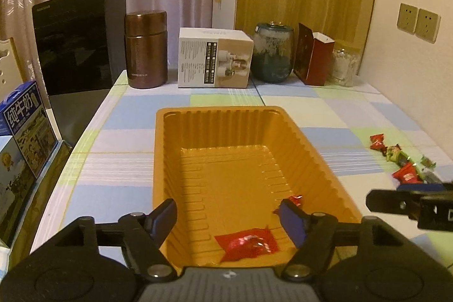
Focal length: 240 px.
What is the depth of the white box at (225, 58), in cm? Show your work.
Real size ≈ 18.0 cm
Edges: (178, 57), (251, 60)
Size in the image = √((251 - 178)² + (60 - 57)²) = 73 px
Distance from the camera = focal length × real size / size in the image = 240 × 18.0 / 73 = 59.2 cm
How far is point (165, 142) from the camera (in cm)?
30.7
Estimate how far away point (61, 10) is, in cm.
55.9
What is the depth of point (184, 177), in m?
0.342
